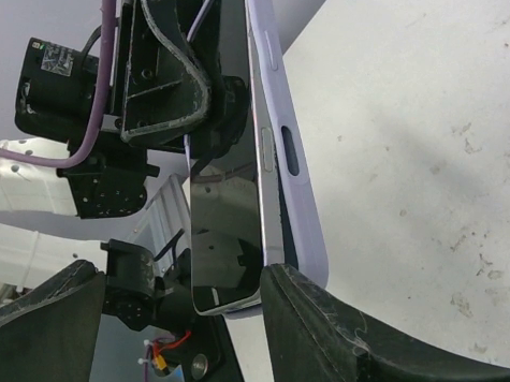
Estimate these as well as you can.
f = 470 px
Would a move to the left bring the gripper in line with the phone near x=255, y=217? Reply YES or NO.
NO.

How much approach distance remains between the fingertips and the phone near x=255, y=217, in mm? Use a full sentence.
Counting only the direction the gripper points, the phone near x=255, y=217 is ahead of the jaw tips by 28 millimetres.

